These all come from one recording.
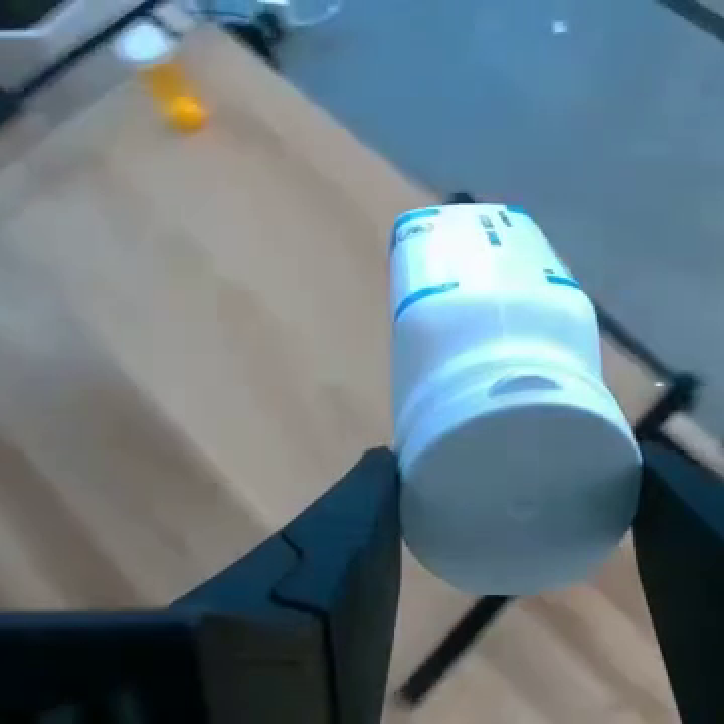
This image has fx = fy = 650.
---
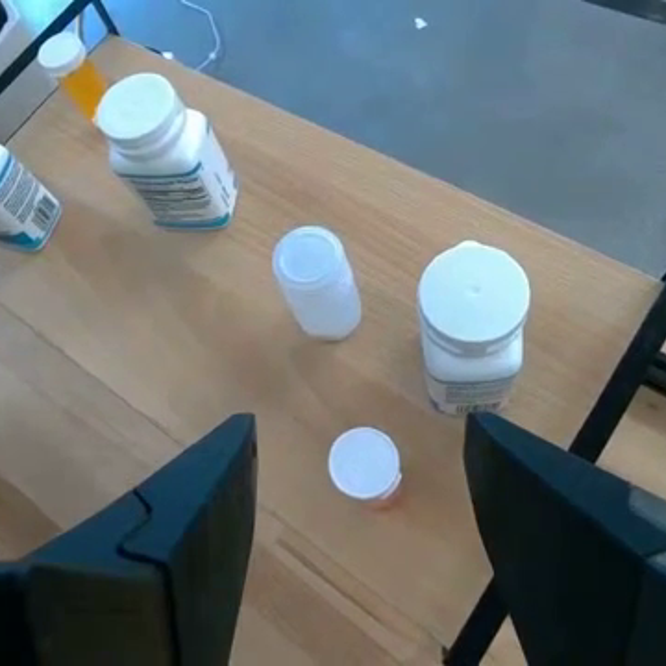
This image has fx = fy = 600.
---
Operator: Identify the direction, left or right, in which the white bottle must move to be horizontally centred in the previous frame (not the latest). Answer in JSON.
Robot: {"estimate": "left"}
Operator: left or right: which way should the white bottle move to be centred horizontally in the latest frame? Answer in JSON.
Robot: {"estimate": "right"}
